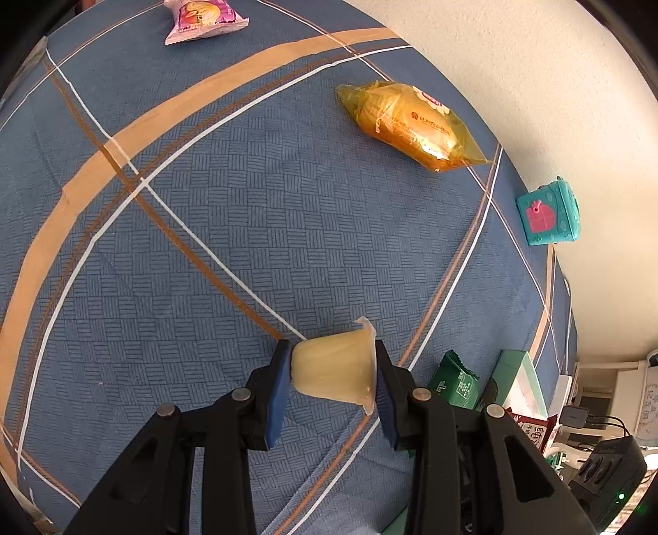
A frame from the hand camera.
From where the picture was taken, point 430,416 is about 2.5 in away.
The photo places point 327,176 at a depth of 5.7 in.
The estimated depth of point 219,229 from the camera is 4.6 in.
